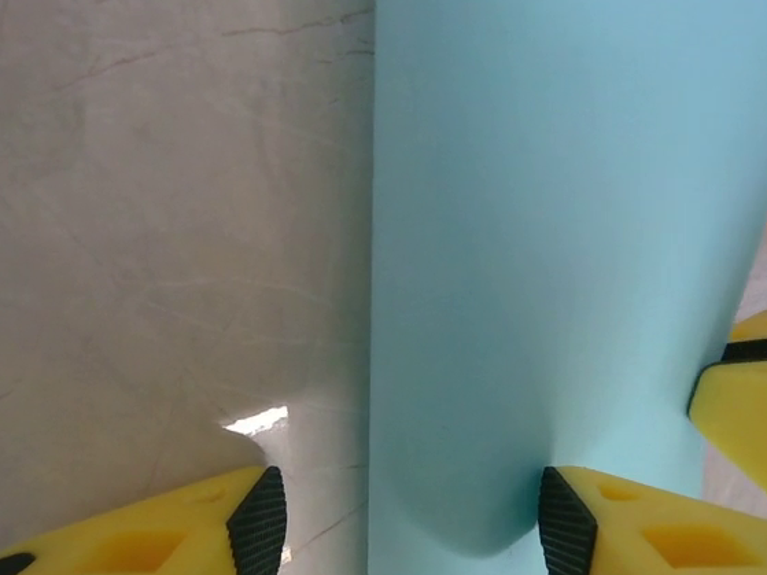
Operator: Figure out the three-component gripper-frame offset to the thin turquoise paper sheet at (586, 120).
[A] 3.5 cm to the left, 5.6 cm up, 4.2 cm forward
[B] 3.5 cm to the right, 5.6 cm down, 4.2 cm forward
[C] 3.5 cm to the left, 5.6 cm down, 4.2 cm forward
[D] 3.5 cm to the right, 5.6 cm up, 4.2 cm forward
Robot: D
